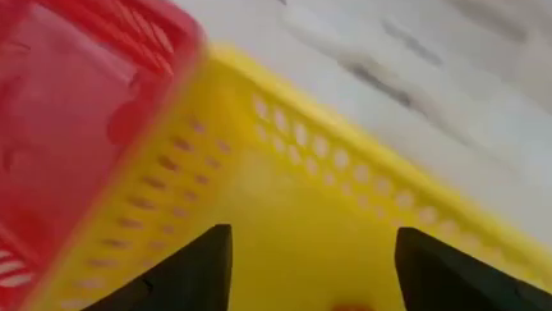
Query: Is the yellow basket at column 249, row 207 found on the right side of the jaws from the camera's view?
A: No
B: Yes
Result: A: No
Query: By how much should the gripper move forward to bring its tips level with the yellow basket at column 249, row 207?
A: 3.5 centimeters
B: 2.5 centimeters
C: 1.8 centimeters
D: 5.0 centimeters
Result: D: 5.0 centimeters
